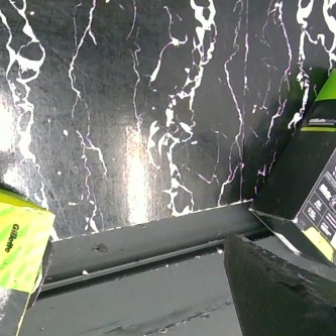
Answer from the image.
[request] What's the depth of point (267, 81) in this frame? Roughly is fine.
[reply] Somewhere near 40 cm.
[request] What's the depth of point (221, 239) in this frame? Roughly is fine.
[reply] Somewhere near 40 cm.
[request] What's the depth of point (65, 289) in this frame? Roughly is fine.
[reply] Somewhere near 30 cm.
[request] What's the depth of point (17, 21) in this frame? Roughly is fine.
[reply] Somewhere near 26 cm.
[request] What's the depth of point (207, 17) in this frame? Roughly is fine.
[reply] Somewhere near 35 cm.
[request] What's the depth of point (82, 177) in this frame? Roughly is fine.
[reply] Somewhere near 30 cm.
